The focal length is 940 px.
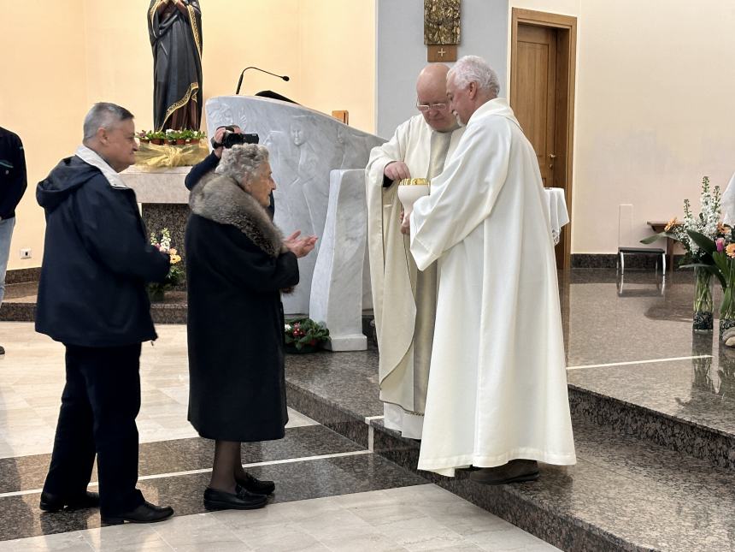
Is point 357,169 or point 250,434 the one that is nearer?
point 250,434

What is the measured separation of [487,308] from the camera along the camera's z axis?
3.41m

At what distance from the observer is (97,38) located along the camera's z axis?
11.3 meters

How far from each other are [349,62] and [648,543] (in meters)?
9.41

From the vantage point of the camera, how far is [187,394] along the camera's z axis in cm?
568

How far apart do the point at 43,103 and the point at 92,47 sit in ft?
3.61

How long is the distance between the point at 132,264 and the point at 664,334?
388 cm

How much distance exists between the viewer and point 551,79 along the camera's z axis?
10961 millimetres

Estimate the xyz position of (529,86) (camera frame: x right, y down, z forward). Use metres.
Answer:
(1.86, -2.16, 10.76)

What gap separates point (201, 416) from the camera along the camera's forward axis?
358 cm

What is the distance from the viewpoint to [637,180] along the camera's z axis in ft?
36.7

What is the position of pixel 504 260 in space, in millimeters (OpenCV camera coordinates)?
(499, -56, 3416)

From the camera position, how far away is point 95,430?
3.40 meters

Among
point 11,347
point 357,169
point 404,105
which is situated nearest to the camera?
point 357,169

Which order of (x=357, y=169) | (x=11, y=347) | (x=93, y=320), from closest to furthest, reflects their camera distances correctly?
(x=93, y=320) → (x=357, y=169) → (x=11, y=347)

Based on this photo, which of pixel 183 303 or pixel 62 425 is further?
pixel 183 303

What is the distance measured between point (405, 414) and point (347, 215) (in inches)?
89.1

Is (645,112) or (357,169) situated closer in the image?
(357,169)

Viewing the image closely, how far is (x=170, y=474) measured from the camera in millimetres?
4094

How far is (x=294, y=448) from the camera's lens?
180 inches

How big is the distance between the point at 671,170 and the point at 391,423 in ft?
26.2

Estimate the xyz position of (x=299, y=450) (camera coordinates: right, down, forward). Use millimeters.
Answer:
(-327, 839, 4520)

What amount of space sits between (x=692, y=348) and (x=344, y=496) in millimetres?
2619
